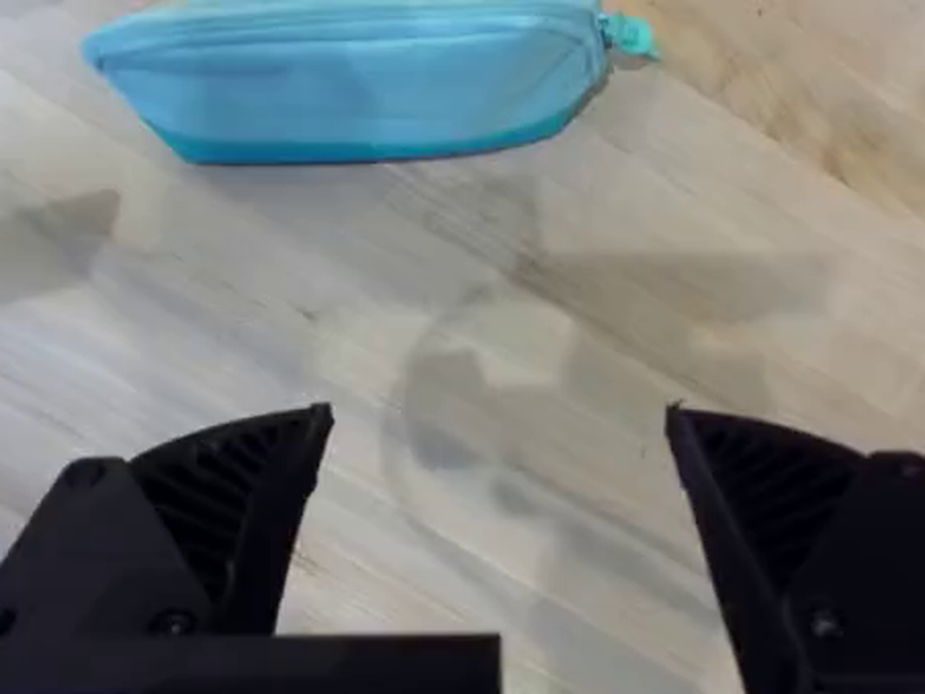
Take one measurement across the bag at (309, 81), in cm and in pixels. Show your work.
Physical span ≈ 23.3 cm
Endpoints: (111, 81), (598, 81)
Span in pixels = 598 - 111 = 487 px
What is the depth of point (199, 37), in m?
0.310
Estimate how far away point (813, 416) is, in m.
0.416
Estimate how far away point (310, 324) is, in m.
0.417
